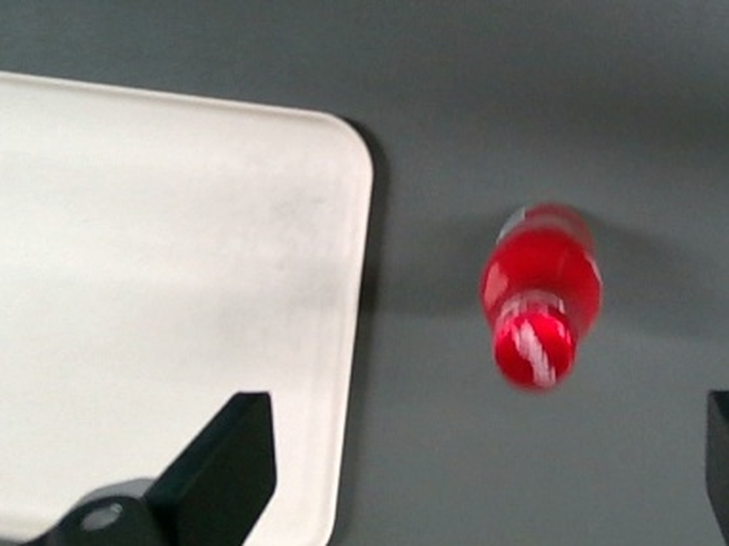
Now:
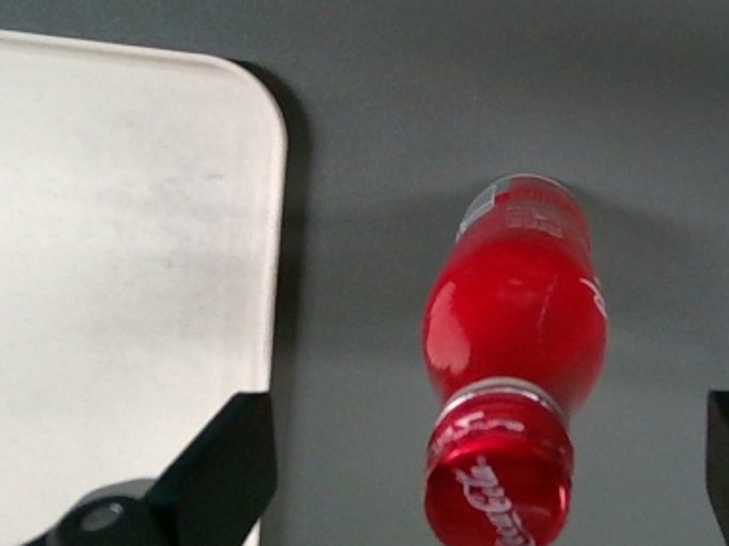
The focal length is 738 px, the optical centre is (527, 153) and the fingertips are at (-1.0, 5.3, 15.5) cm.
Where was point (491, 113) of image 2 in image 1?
[522, 156]
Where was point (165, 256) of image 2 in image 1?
[277, 261]
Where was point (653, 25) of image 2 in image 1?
[640, 93]
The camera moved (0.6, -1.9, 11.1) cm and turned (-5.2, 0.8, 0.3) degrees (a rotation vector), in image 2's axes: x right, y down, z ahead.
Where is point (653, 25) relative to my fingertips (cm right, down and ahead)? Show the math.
Same point in image 1: (640, 93)
Lens distortion: small
Corrected for the turn = (640, 93) rotated by (5.2, -0.8, -0.3) degrees = (630, 25)
Shift in x = 630 - 653 = -23 px
Pixels from centre = 630 - 527 = 103 px
Depth = (focal length * move right - pixels from centre * move ahead) / shift = (738 * 0.6 - 103 * 11.1) / (-23) = (442.8 - 1143.3) / (-23) = -700.5 / (-23) = 30.5 cm
Right of the camera = (x - centre x) * depth / focal length = (653 - 527) * 30.5 / 738 = 5.2 cm
Down from the camera = (y - centre y) * depth / focal length = (25 - 153) * 30.5 / 738 = -5.3 cm
Offset = (right, down, depth) - fingertips = (5.2, -5.3, 30.5) - (-1.0, 5.3, 15.5) = (6.2, -10.6, 15.0) cm
Is that point where the fingertips would close? no
